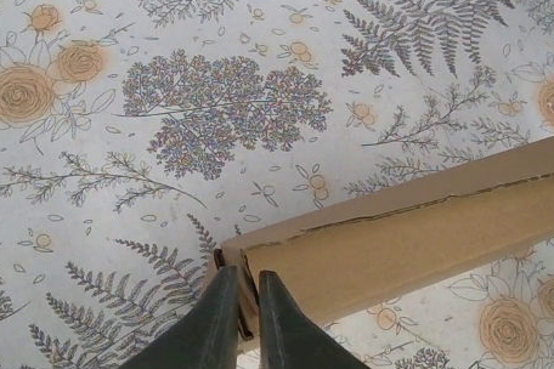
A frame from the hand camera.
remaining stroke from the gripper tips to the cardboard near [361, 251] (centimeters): 1.8
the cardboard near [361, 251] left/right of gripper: right
